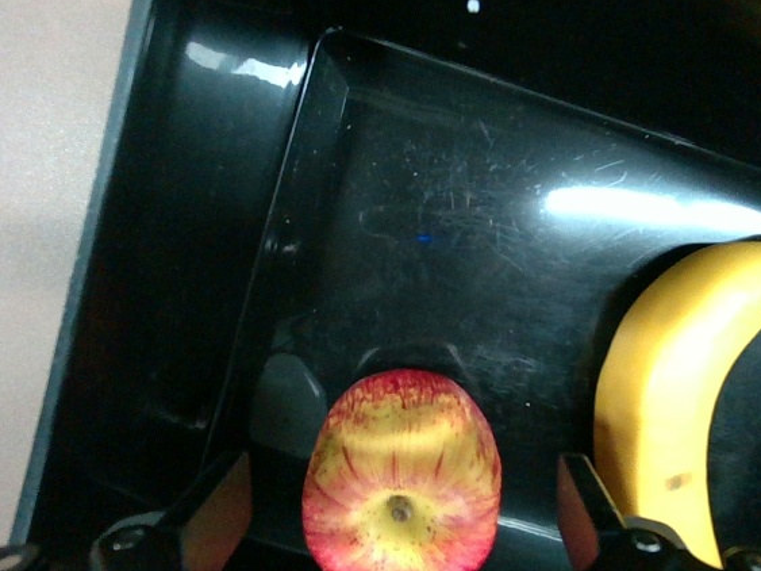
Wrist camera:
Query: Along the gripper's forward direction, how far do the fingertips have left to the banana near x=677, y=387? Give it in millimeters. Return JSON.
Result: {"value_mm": 25}
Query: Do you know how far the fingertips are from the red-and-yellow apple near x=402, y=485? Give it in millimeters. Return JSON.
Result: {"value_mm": 6}
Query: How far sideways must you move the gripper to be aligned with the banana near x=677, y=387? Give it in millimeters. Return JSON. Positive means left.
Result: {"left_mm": -97}
